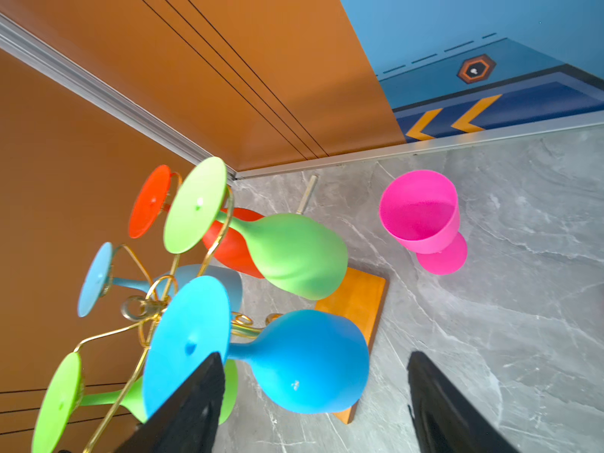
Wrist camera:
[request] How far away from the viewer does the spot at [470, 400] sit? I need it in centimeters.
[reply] 32
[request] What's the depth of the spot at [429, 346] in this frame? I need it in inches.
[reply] 14
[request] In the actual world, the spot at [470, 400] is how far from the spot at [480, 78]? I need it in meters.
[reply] 0.42
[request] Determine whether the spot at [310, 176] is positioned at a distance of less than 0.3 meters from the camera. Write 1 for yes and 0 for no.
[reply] 0
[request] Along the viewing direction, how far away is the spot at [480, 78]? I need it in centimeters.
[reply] 36
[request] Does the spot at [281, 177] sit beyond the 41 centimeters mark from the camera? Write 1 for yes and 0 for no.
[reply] 1
